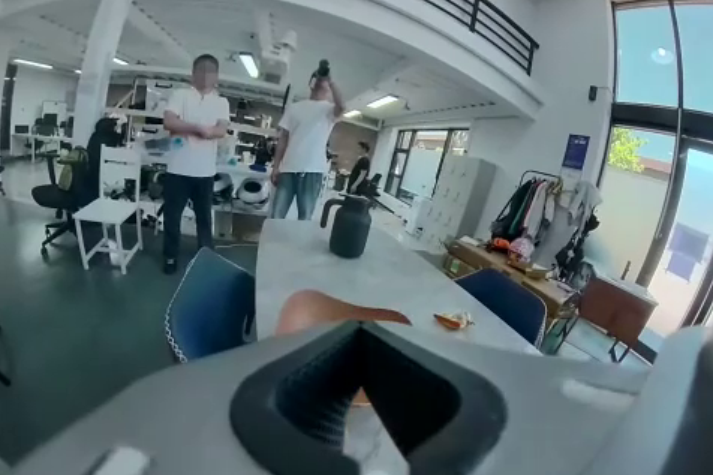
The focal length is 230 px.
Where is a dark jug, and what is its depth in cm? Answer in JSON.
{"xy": [351, 224], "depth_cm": 76.1}
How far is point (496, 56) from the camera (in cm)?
215.3
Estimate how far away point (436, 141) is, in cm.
507.2
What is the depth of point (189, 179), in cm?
137.7
